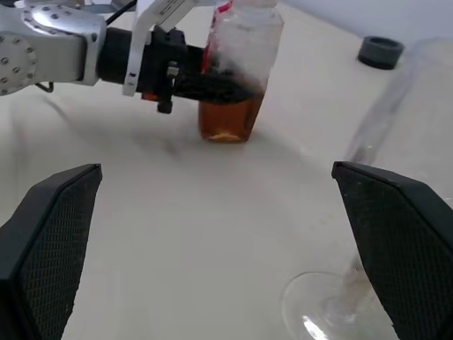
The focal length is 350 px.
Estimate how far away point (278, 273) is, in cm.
24.8
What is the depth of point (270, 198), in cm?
30.9
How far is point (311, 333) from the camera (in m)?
0.216
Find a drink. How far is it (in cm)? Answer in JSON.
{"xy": [228, 117], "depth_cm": 35.7}
